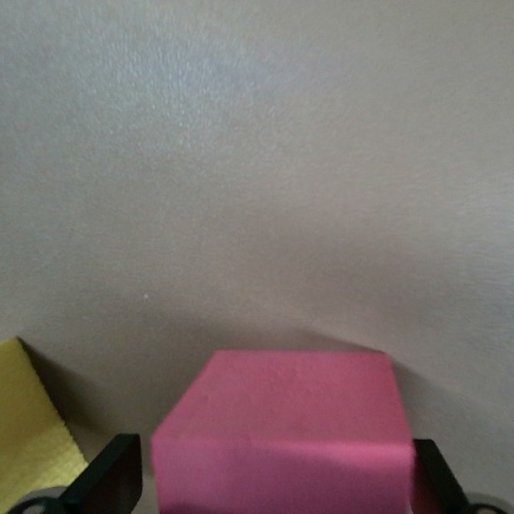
1. relative position of the bright pink block wrt fingertips in gripper coords
Give it in cm. A rough figure will do. Count right and down and forward as positive.
+1, -3, -6
